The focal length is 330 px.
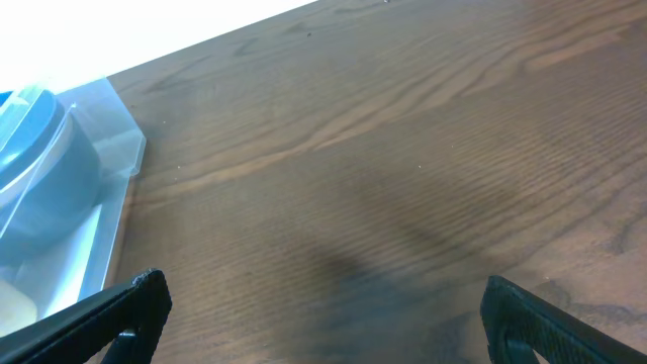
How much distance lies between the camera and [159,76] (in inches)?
20.14

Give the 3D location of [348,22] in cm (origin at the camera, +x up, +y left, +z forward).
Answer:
(23.2, -4.1, 47.9)

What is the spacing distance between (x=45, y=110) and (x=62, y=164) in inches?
1.93

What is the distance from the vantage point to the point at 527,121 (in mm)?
279

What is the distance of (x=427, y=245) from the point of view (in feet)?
0.75

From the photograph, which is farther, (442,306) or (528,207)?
(528,207)

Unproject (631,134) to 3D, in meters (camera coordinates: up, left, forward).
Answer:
(0.035, -0.236, 0.247)

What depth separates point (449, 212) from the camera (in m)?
0.24

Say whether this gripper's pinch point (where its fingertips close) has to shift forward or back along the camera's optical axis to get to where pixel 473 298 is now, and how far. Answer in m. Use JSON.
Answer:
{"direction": "forward", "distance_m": 0.105}

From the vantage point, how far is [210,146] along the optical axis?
0.36 m

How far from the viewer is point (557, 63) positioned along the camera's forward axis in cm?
31.8

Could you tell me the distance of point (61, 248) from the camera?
0.30 metres

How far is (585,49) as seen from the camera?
12.65 inches

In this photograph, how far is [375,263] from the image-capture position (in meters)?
0.23

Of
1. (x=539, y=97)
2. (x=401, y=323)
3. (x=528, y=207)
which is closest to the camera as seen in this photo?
(x=401, y=323)

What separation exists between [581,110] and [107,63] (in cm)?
64.5

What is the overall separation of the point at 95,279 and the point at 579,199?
381mm

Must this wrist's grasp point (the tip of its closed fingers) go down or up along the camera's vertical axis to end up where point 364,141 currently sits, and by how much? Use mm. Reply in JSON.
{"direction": "up", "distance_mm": 72}

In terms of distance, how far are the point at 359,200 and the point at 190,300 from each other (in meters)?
0.15

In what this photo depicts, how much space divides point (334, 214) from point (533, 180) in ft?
0.50

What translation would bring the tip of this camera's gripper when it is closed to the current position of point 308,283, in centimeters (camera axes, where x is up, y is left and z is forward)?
(-3.8, 0.8, 13.7)

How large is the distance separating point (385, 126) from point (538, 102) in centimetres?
13.6

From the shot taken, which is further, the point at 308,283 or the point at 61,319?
the point at 308,283

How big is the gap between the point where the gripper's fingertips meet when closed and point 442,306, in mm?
137

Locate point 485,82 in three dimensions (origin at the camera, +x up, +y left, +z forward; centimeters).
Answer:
(9.8, -16.4, 32.4)

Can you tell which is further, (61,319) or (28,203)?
(28,203)

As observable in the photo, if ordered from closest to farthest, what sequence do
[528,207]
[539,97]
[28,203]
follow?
[528,207], [28,203], [539,97]
